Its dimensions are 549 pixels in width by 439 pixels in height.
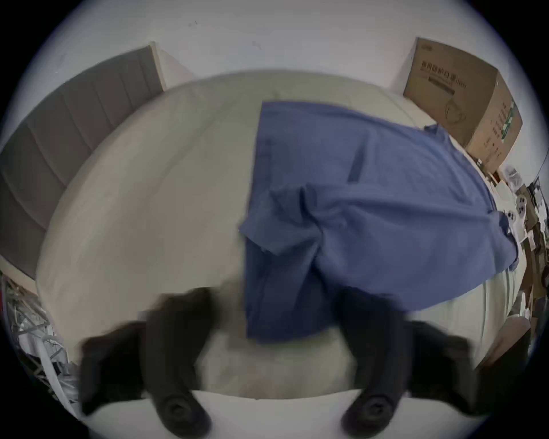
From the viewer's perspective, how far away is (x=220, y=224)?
5.16 inches

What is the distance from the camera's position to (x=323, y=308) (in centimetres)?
13.0

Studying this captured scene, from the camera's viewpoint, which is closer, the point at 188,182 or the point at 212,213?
the point at 212,213

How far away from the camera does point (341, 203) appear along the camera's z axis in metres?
0.17

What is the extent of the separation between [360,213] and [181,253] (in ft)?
0.61

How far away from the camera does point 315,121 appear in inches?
8.87

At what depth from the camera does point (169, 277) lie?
0.11m

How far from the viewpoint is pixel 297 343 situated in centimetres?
11.5

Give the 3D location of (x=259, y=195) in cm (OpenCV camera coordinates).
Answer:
(-1.5, -2.4, 15.6)

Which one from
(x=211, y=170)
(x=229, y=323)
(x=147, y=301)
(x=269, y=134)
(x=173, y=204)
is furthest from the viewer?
(x=269, y=134)

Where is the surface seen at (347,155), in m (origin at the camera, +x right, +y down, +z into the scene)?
(0.089, -0.080, 0.177)

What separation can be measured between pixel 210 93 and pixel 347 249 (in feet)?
1.75

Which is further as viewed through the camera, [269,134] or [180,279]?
[269,134]

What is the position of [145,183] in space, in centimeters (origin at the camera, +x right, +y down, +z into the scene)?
(-16.9, -4.9, 16.7)

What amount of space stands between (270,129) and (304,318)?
23.5 cm

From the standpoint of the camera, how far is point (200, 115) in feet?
0.87

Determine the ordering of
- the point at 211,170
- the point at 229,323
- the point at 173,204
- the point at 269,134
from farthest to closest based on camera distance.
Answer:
the point at 269,134
the point at 211,170
the point at 173,204
the point at 229,323

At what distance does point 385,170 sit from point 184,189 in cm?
25.3

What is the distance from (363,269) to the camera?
14.7 cm

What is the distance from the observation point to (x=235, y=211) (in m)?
0.14

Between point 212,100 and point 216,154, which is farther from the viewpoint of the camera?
point 212,100

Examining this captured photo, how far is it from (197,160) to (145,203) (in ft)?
0.27

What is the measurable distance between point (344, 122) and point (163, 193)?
28.5 cm
